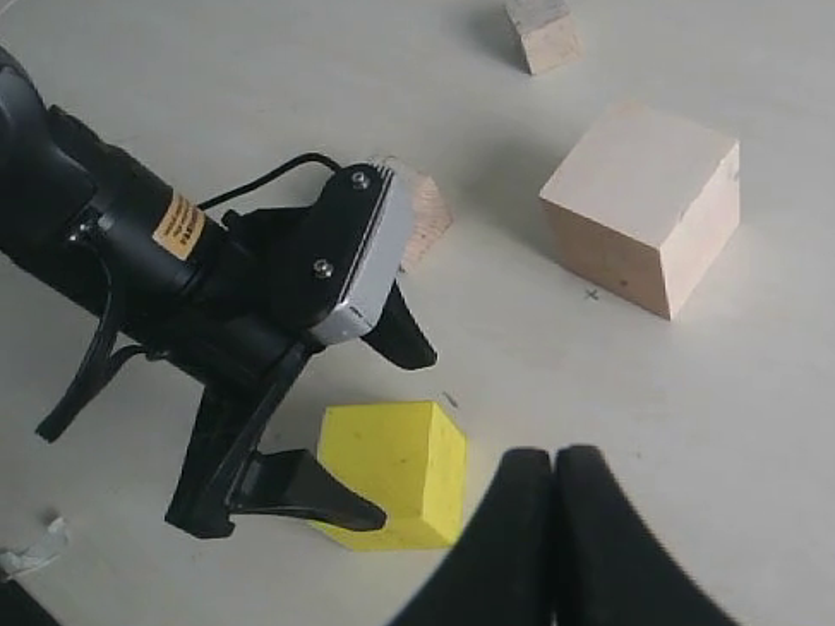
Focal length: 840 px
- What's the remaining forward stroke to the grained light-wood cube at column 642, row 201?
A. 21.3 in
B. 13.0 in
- B
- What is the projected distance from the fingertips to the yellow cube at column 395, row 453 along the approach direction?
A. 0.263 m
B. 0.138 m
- A
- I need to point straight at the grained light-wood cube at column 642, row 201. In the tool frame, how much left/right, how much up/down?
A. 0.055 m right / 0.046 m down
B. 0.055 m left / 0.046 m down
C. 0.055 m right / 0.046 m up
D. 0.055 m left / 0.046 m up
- A
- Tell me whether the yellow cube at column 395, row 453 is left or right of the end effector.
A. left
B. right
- A
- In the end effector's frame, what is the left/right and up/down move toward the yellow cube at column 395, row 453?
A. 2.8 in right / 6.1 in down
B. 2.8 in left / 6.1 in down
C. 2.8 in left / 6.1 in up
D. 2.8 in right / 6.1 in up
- B
